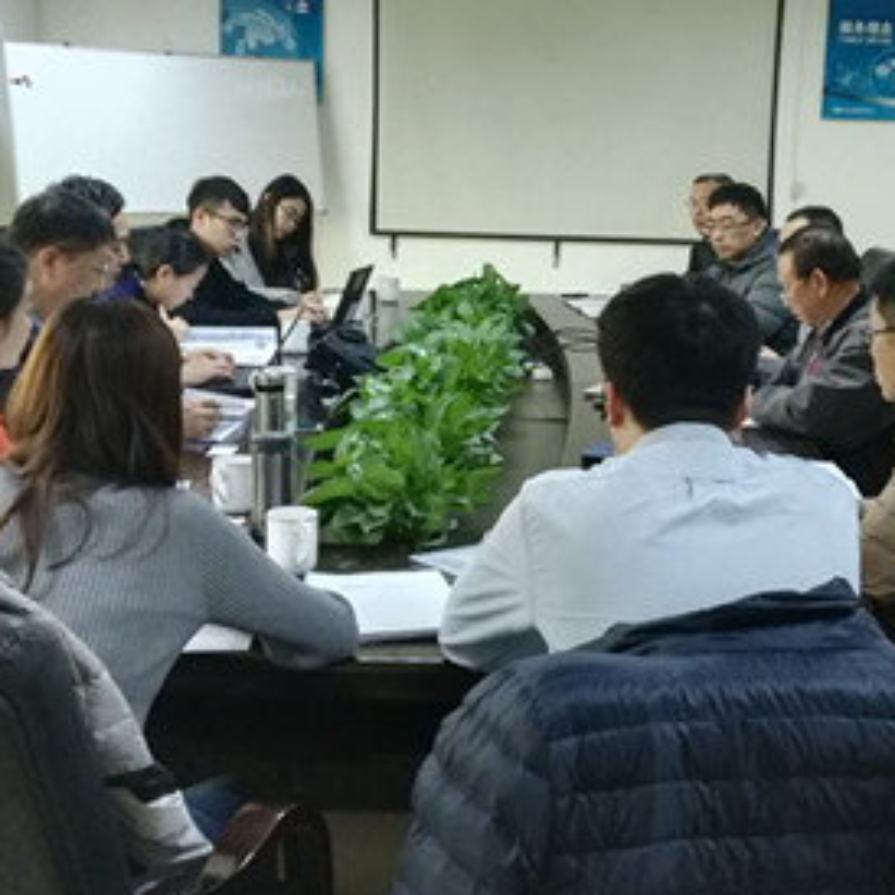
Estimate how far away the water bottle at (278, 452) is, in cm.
299.7
